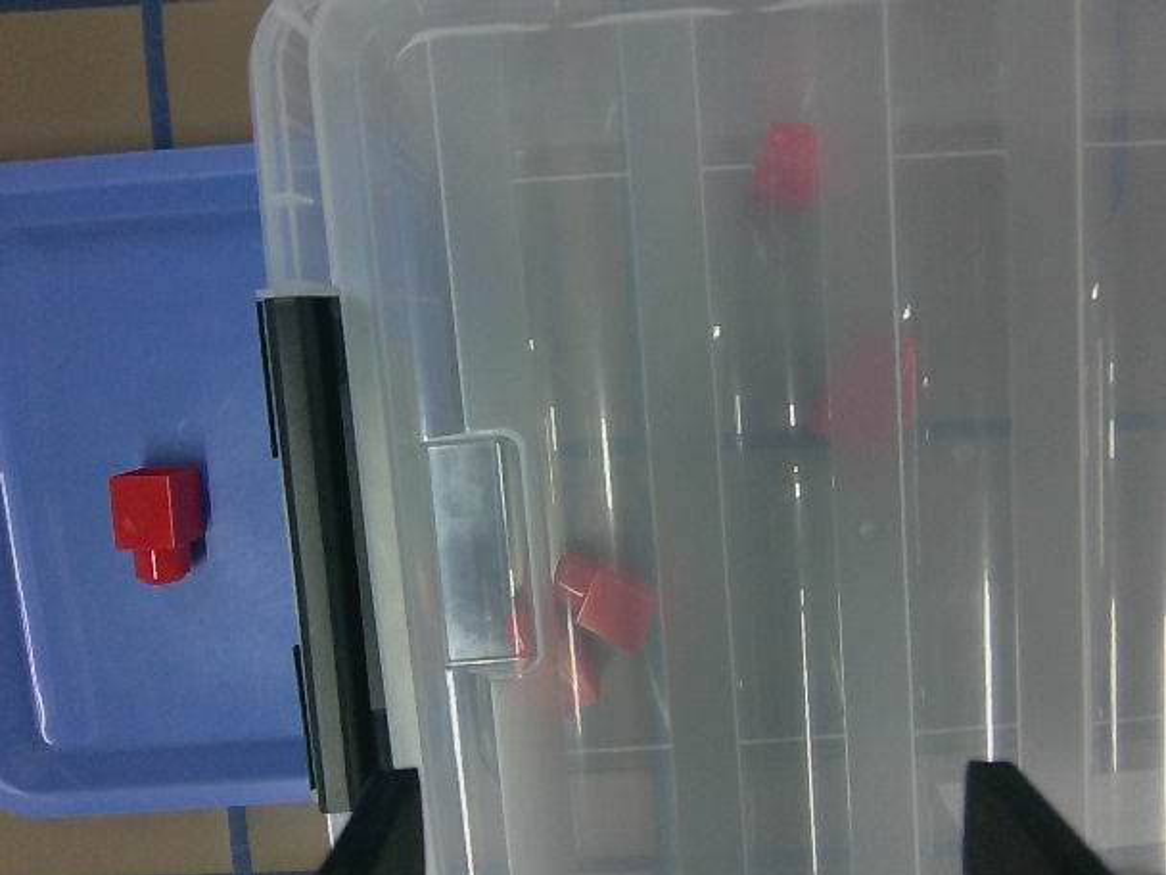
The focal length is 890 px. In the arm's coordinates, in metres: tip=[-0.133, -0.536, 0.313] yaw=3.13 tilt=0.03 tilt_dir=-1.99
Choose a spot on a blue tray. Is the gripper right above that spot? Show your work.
Blue tray: at (150, 699)
Where the gripper would land: (640, 521)
Error right in the image: about -0.269 m
Error up in the image: about -0.092 m
Image right, in the arm's axes = (cos(yaw), sin(yaw)) = (cos(3.13), sin(3.13)) = (-1.000, 0.012)
Image up, in the arm's axes = (-sin(yaw), cos(yaw)) = (-0.012, -1.000)
Move = error right * image right + error up * image up = -0.269 * (-1.000, 0.012) + (-0.092) * (-0.012, -1.000) = (0.270, 0.089) m
Goal = tip + move = (-0.133, -0.536) + (0.270, 0.089) = (0.137, -0.447) m
Distance to move = sqrt(0.270^2 + 0.089^2) = 0.284 m
Lined up (within 0.02 m)? 0.284 >= 0.02, so no
